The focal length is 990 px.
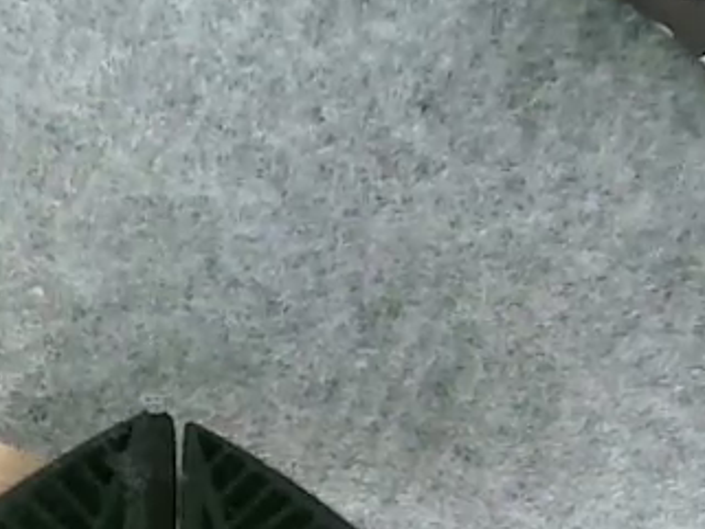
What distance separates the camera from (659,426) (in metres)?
0.22

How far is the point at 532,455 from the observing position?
226 mm

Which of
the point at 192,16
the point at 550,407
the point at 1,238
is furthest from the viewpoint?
the point at 550,407

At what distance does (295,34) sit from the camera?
180 mm

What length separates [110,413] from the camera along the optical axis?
0.714 feet

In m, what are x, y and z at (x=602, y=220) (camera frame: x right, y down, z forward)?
(0.048, -0.008, 0.199)

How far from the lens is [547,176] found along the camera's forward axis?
0.19 meters

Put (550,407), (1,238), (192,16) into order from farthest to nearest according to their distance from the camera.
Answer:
1. (550,407)
2. (1,238)
3. (192,16)

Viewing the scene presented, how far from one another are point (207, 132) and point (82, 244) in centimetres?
3.6

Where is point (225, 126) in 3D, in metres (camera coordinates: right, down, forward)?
(-0.024, -0.026, 0.188)

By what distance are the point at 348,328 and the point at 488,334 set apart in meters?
0.03

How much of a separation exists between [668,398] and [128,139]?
126mm

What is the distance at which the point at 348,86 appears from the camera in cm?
18.5

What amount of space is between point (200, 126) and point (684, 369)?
11.3cm

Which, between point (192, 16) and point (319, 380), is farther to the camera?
point (319, 380)

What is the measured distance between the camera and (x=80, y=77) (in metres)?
0.18

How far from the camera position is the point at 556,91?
0.611 feet

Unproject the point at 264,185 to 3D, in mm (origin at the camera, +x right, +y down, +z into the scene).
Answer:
(-17, -16, 194)

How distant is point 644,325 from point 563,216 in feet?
0.10

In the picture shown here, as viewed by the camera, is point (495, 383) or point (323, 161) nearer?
point (323, 161)

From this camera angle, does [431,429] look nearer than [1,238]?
No

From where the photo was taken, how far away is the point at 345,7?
178mm
